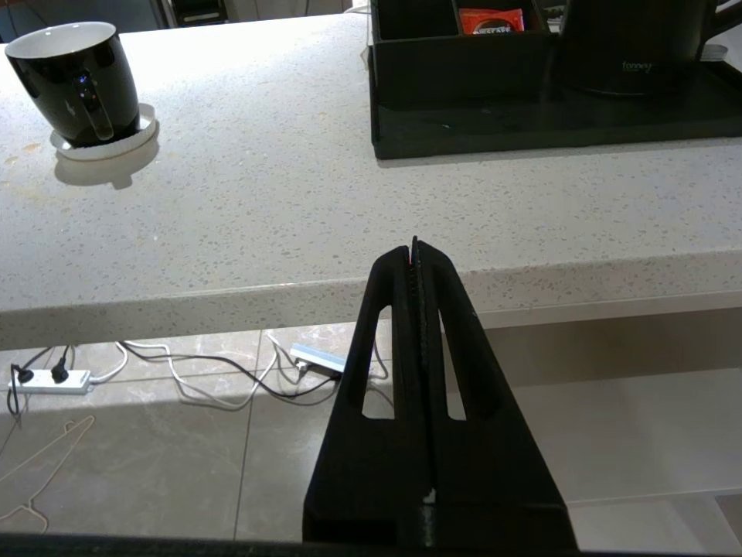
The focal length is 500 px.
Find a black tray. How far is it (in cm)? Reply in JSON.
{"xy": [724, 107], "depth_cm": 45.5}
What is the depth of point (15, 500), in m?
1.113
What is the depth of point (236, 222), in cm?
37.6
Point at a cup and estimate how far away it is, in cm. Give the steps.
Location: (68, 59)
Opposite edges: (33, 100), (129, 68)
Apparent size = √((129 − 33)² + (100 − 68)²) = 101 px
Actual size ≈ 8.4 cm
Depth = focal length × actual size ÷ apparent size = 500 × 8.4 ÷ 101 = 41.6 cm
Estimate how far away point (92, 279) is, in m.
0.336
